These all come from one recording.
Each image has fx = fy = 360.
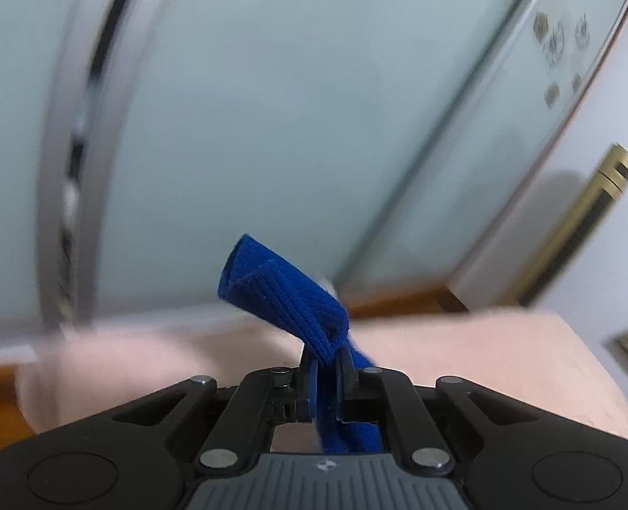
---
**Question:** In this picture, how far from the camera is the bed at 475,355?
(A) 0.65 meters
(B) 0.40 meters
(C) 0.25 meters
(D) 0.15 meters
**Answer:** B

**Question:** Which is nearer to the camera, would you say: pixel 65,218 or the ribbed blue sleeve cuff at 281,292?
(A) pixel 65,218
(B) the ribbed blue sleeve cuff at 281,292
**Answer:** B

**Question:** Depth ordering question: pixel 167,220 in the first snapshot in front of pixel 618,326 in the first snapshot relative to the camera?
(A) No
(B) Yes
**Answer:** B

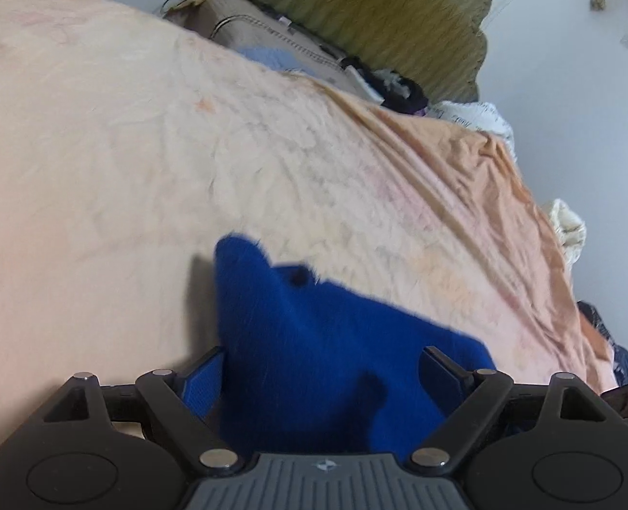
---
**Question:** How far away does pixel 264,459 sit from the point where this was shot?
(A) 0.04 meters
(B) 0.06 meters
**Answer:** B

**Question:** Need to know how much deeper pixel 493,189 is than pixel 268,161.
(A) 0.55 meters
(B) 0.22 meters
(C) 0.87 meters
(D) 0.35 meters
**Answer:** D

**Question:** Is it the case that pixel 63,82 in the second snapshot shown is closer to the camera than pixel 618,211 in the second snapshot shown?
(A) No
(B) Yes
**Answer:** B

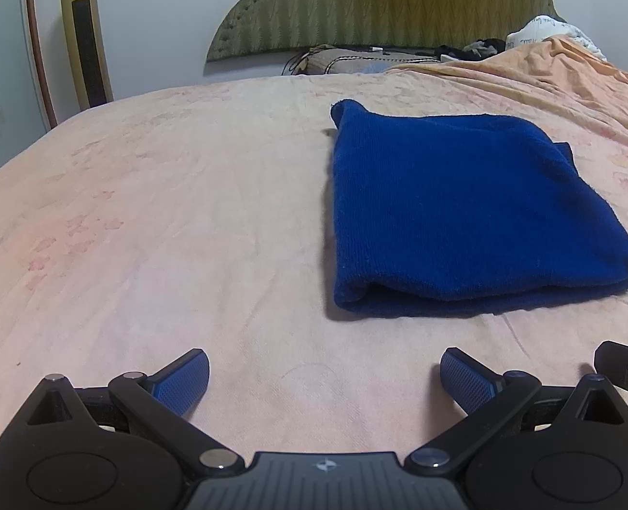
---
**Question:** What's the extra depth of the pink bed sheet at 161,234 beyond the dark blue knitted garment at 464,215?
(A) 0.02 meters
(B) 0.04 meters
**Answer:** B

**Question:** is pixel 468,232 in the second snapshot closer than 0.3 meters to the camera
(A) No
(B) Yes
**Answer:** A

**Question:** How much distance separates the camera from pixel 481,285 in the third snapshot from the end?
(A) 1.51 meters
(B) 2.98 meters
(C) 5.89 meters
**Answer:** A

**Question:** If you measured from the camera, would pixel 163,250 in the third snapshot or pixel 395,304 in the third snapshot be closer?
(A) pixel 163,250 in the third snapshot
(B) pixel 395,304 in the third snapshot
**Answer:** B

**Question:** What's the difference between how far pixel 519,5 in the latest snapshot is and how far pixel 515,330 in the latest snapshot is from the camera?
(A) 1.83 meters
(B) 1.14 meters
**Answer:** B

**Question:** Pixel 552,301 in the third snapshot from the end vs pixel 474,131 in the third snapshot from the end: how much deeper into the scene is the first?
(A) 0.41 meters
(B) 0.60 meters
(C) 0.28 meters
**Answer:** A

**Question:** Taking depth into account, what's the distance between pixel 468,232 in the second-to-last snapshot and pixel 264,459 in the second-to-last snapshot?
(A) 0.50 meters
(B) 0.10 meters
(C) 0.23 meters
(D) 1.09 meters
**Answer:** A

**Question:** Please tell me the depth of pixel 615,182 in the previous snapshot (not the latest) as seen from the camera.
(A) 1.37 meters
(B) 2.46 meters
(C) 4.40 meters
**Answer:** A

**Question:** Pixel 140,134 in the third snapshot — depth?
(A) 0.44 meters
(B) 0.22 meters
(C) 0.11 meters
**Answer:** A

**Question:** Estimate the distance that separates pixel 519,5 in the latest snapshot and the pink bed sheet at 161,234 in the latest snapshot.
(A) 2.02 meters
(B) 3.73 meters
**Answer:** A

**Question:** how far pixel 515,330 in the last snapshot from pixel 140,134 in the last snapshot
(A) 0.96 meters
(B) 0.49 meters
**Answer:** B

